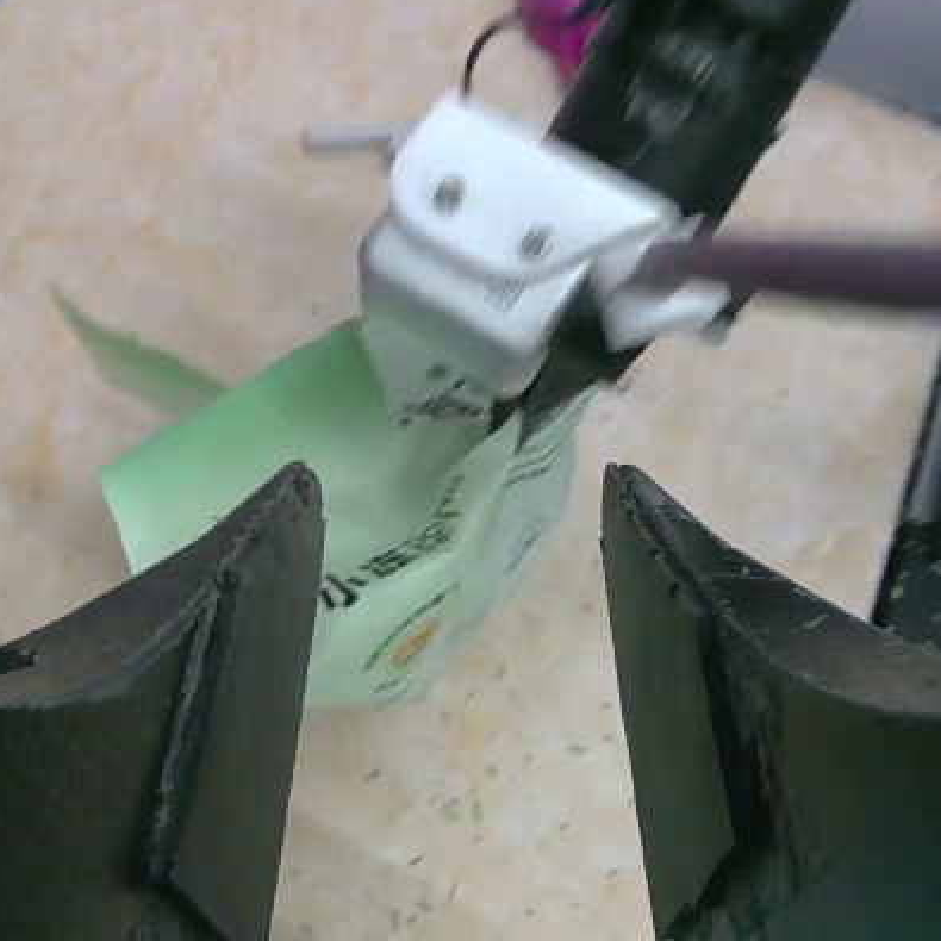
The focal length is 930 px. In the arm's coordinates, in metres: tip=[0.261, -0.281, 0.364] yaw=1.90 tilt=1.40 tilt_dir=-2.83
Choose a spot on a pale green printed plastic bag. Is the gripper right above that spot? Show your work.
Pale green printed plastic bag: pixel (437, 506)
Where the gripper would land: (435, 773)
Offset right in the picture ≈ -0.003 m
Offset up in the picture ≈ 0.059 m
Picture right, in the arm's axes = (cos(yaw), sin(yaw)) = (cos(1.90), sin(1.90)) = (-0.323, 0.946)
Picture up, in the arm's axes = (-sin(yaw), cos(yaw)) = (-0.946, -0.323)
Move = offset right * picture right + offset up * picture up = -0.003 * (-0.323, 0.946) + 0.059 * (-0.946, -0.323) = (-0.055, -0.022) m
New position = tip + move = (0.261, -0.281) + (-0.055, -0.022) = (0.206, -0.303) m
Distance to move = sqrt((-0.055)^2 + (-0.022)^2) = 0.059 m
Lined up (within 0.02 m)? 0.059 >= 0.02, so no
